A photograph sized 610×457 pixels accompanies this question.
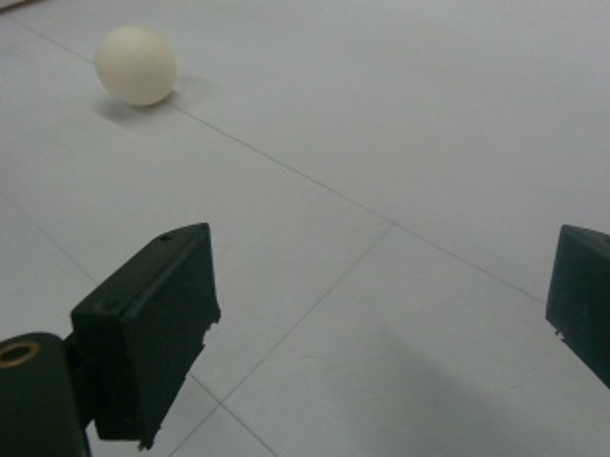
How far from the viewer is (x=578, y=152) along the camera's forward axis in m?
0.191

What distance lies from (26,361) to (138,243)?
0.378 feet

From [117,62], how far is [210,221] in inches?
4.11

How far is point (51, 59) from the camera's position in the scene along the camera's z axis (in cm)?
29.5

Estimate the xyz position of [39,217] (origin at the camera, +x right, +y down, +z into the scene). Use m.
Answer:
(-0.114, -0.005, 0.191)

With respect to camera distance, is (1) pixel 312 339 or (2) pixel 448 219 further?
(2) pixel 448 219

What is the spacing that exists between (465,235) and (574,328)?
0.085m

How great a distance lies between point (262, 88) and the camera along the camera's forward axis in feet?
0.821

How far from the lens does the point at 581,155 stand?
7.44 inches

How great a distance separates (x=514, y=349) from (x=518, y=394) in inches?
0.57

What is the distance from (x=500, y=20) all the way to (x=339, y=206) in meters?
0.223

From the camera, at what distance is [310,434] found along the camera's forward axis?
120 millimetres

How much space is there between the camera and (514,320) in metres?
0.137

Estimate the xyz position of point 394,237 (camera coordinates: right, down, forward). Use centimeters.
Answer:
(3.6, 0.3, 16.6)

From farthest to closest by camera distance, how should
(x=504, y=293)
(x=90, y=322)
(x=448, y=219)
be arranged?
(x=448, y=219) > (x=504, y=293) > (x=90, y=322)

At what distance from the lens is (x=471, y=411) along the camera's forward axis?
11.9cm

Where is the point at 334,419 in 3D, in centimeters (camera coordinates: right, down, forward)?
(0.9, 5.6, 12.2)

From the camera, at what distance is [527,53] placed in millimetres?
259

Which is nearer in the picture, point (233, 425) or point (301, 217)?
point (233, 425)

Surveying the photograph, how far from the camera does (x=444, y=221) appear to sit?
6.66 inches

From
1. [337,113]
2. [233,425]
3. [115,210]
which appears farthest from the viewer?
[337,113]

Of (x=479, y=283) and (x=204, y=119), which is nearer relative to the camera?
(x=479, y=283)

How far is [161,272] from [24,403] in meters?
0.028
